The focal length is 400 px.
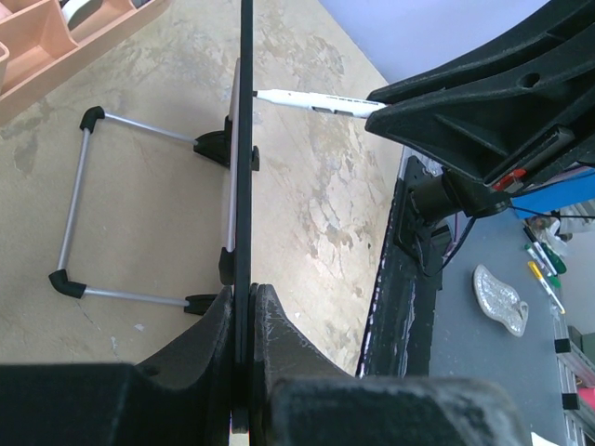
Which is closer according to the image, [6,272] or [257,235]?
[6,272]

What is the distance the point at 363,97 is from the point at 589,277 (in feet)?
2.886

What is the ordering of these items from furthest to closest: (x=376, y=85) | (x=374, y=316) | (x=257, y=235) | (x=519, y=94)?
(x=376, y=85), (x=374, y=316), (x=257, y=235), (x=519, y=94)

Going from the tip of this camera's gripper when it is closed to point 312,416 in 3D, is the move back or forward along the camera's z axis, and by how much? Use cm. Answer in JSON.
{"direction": "back", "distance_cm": 11.6}

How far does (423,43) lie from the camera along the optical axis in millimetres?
743

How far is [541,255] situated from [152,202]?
899 mm

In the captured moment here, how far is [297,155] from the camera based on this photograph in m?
0.499

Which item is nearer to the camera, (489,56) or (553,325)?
(489,56)

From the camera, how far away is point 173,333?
313 mm

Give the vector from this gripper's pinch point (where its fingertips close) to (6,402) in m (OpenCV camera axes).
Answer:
(-0.006, -0.012, -0.117)

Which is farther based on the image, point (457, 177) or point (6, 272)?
point (457, 177)

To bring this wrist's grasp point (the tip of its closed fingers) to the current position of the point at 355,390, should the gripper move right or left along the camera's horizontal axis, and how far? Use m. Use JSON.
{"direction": "right", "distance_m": 0.022}

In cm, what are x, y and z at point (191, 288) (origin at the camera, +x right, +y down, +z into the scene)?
(-9.1, 5.6, 33.7)

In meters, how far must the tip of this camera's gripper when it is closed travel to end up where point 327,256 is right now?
0.328

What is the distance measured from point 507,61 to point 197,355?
0.711ft

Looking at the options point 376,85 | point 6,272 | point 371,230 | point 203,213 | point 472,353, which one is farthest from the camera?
point 376,85

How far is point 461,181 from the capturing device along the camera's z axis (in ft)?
1.798

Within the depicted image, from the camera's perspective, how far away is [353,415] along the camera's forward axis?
0.032m

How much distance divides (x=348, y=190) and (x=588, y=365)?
26.59 inches

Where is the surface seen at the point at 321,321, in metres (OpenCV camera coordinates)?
(0.025, 0.106, 0.428)

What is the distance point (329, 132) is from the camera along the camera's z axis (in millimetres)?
566

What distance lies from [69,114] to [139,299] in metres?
0.162

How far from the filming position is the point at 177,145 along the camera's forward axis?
1.244 feet

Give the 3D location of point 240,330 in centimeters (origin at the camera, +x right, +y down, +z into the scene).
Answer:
(-1.5, 2.8, 10.3)

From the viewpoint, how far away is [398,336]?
498 millimetres

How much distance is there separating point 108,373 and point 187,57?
1.487 ft

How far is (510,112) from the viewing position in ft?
0.716
